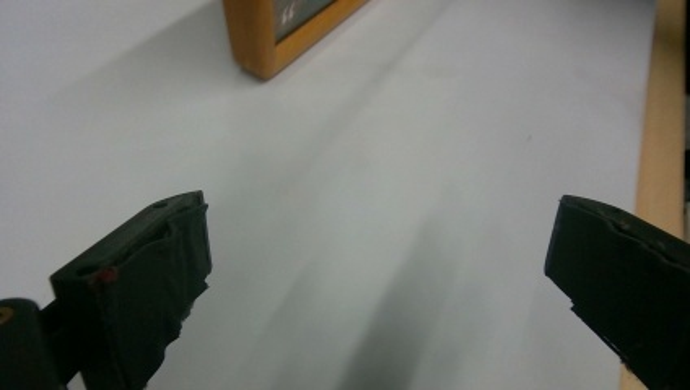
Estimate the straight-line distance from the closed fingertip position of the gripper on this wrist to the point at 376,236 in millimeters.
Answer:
41

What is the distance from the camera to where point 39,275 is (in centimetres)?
12.6

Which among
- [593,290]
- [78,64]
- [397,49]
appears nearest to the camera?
[593,290]

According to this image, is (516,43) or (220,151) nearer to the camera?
(220,151)

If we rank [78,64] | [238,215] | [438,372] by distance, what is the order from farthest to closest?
[78,64]
[238,215]
[438,372]

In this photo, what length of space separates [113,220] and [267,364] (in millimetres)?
84

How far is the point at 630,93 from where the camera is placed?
23.3cm

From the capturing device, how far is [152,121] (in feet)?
0.550

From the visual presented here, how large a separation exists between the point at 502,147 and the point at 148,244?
179 mm

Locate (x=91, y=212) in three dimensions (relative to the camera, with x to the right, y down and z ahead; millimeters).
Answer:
(-102, 7, 141)

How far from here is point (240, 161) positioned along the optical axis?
0.534ft

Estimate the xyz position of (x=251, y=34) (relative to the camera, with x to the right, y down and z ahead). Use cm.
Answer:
(-4.5, -7.7, 17.0)

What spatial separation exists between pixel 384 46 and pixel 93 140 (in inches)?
6.57

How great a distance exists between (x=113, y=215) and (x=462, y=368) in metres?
0.148

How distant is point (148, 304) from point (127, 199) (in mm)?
99

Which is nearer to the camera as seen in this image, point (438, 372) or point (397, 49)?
point (438, 372)

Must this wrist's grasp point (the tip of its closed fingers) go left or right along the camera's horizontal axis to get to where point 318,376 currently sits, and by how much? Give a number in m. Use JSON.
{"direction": "left", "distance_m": 0.019}

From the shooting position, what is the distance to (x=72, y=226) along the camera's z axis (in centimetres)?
13.7

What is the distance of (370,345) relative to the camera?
13.0 centimetres

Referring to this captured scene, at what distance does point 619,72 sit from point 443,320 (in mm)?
229

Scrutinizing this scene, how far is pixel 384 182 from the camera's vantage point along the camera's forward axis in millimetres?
168

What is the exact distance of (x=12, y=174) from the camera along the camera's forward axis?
14.4 centimetres

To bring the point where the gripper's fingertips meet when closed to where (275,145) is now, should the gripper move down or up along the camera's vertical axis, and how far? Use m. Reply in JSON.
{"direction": "up", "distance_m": 0.031}

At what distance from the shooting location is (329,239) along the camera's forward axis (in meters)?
0.149

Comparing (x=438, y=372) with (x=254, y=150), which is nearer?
(x=438, y=372)

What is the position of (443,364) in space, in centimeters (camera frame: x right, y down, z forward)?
(3.6, 6.3, 13.0)

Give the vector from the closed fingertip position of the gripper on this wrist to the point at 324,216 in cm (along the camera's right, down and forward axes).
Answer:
(-1.9, 0.2, 4.1)
